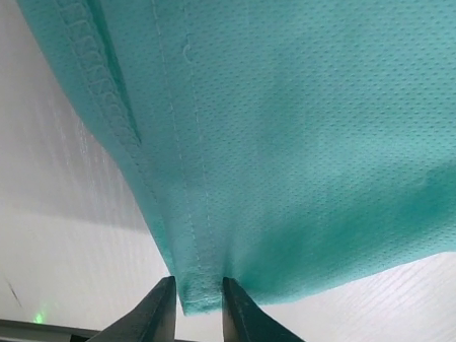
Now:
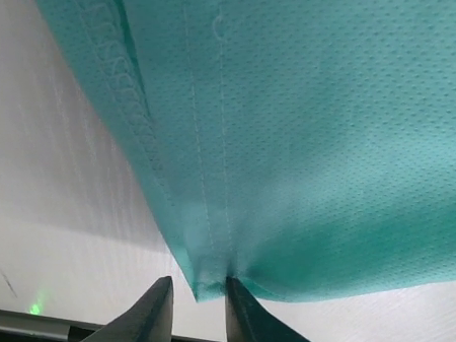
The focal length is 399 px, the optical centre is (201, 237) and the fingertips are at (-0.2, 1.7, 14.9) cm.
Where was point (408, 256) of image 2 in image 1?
[372, 252]
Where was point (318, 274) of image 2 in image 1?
[295, 277]
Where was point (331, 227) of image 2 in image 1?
[302, 233]
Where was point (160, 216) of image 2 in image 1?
[150, 220]
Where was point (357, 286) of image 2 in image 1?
[331, 286]
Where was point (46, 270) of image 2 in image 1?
[48, 277]
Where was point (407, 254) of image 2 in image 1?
[371, 250]
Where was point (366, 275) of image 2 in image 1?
[338, 274]
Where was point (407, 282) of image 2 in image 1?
[375, 274]
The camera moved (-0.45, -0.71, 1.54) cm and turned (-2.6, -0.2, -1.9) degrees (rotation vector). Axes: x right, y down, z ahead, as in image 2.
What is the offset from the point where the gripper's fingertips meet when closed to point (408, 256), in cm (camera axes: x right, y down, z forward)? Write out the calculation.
In image 1: (372, 252)
Lens distortion: small
Without the rotation = (372, 252) rotated by (2.6, 0.2, 1.9) degrees = (373, 240)
Disparity in x = 373 − 408 = -35 px
Pixels from centre = 373 − 201 = 172 px
Depth = (focal length × move right − pixels from centre × move ahead) / disparity = (399 × (-0.45) − 172 × 1.54) / (-35) = (-179.55 − 264.88) / (-35) = -444.43 / (-35) = 12.7 cm
Right of the camera = (x − centre x) × depth / focal length = (408 − 201) × 12.7 / 399 = 6.6 cm
Down from the camera = (y − centre y) × depth / focal length = (256 − 237) × 12.7 / 399 = 0.6 cm
From the fingertips = (right, down, depth) − fingertips = (6.6, 0.6, 12.7) − (-0.2, 1.7, 14.9) = (6.8, -1.1, -2.2) cm
Is that point where the fingertips would close? no
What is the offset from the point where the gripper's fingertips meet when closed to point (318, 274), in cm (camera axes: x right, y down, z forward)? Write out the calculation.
In image 1: (295, 277)
Lens distortion: small
Without the rotation = (295, 277) rotated by (2.6, 0.2, 1.9) degrees = (295, 262)
Disparity in x = 295 − 318 = -23 px
Pixels from centre = 295 − 201 = 94 px
Depth = (focal length × move right − pixels from centre × move ahead) / disparity = (399 × (-0.45) − 94 × 1.54) / (-23) = (-179.55 − 144.76) / (-23) = -324.31 / (-23) = 14.1 cm
Right of the camera = (x − centre x) × depth / focal length = (318 − 201) × 14.1 / 399 = 4.1 cm
Down from the camera = (y − centre y) × depth / focal length = (274 − 237) × 14.1 / 399 = 1.3 cm
From the fingertips = (right, down, depth) − fingertips = (4.1, 1.3, 14.1) − (-0.2, 1.7, 14.9) = (4.3, -0.4, -0.8) cm
Is that point where the fingertips would close? maybe
